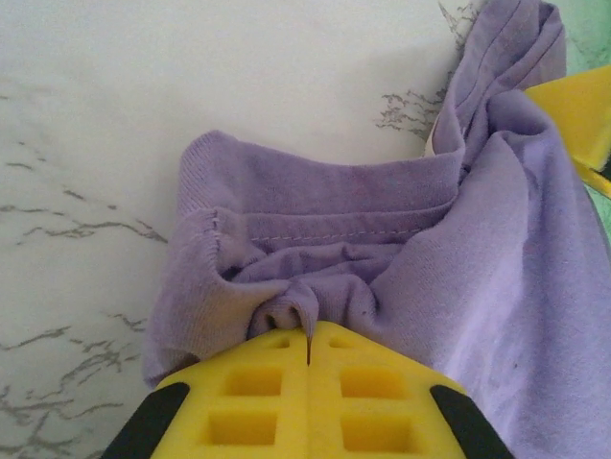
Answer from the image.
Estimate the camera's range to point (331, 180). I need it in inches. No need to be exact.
Depth: 4 inches.
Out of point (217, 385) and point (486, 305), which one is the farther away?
Point (486, 305) is the more distant one.
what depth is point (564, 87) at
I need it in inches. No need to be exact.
5 inches or so.
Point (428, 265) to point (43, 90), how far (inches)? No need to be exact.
Best guess: 3 inches.
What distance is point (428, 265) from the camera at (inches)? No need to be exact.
The camera is 3 inches from point (428, 265).
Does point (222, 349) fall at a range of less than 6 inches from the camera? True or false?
True.
